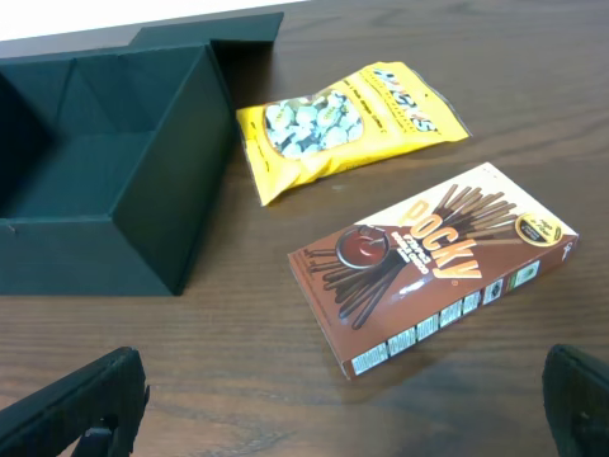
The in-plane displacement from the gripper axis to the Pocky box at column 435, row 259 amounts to 5.4cm right and 4.0cm down.
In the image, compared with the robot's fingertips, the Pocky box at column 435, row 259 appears higher.
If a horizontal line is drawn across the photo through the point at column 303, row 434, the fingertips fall above it.
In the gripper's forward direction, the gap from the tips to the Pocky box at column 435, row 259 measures 12.9cm.
